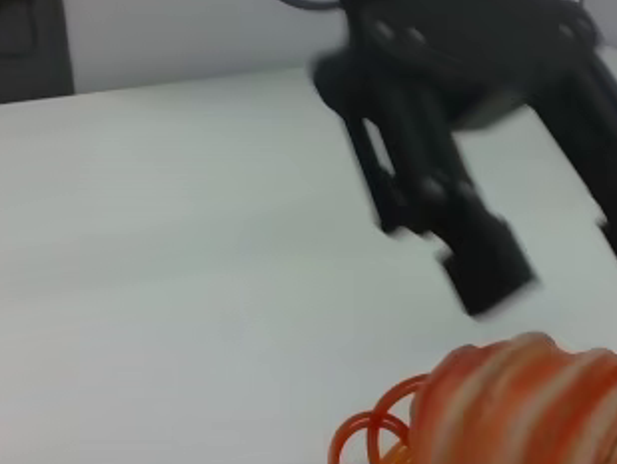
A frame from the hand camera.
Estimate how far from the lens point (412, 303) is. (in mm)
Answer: 525mm.
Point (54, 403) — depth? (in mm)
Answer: 460mm.
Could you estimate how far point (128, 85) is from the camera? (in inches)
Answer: 36.2in.
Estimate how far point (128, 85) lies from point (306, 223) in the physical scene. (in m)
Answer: 0.342m.
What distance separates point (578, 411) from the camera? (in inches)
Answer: 12.1in.
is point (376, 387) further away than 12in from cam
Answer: Yes.
